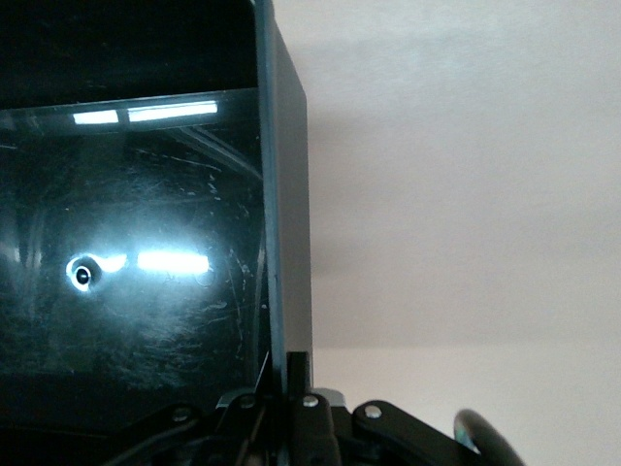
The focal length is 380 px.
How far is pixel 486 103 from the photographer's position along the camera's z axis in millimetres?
272

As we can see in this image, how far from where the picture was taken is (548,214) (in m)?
0.297

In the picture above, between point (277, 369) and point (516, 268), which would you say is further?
point (516, 268)

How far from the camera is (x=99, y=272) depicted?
0.257 metres

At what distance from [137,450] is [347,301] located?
9.90 inches

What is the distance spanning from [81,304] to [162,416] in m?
0.195

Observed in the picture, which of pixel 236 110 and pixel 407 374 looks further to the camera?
pixel 407 374

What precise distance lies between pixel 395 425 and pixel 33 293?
0.905 ft

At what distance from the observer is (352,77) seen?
271 mm

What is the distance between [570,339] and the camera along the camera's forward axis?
334 mm

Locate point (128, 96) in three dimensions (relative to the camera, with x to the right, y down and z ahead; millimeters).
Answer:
(-113, -85, 229)

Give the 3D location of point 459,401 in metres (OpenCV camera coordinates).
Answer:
(0.144, 0.164, 0.365)

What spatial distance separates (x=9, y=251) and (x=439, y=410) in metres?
0.391

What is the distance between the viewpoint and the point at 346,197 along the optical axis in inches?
11.91

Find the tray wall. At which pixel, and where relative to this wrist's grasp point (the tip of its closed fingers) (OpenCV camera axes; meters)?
(287, 243), offset (0.002, -0.057, -0.027)

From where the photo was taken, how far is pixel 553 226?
11.81 inches

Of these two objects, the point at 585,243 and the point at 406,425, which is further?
the point at 585,243

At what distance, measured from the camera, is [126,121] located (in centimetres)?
23.5
